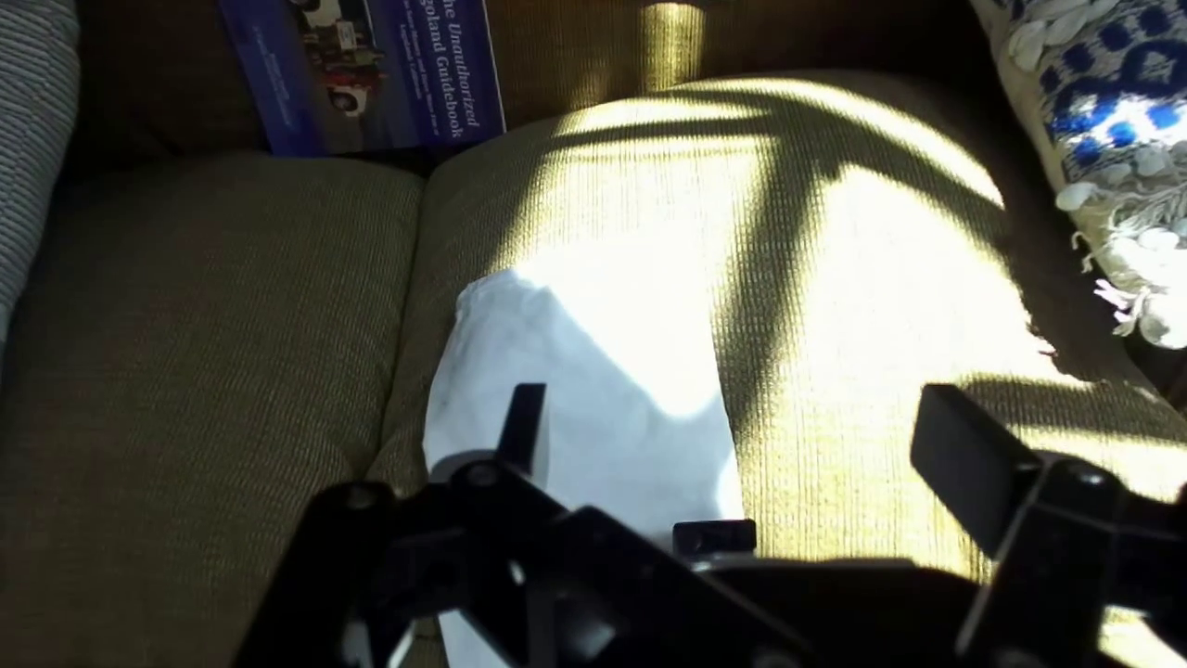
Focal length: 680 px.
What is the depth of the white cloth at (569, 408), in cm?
40.6
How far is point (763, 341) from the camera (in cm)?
41.0
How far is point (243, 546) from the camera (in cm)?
42.2
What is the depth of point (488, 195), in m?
0.548
